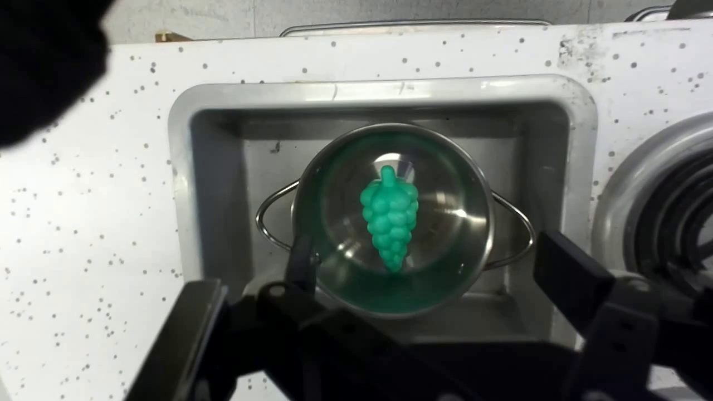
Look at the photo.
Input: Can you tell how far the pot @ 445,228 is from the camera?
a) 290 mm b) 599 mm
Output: a
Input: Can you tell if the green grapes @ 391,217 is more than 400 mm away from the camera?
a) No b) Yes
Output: a
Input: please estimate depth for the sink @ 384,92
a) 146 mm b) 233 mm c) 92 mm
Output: b
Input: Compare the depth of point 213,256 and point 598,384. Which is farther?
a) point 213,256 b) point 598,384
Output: a
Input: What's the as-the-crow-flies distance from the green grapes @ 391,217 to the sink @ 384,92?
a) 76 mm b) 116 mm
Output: a
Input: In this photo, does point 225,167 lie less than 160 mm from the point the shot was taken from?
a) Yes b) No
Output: b
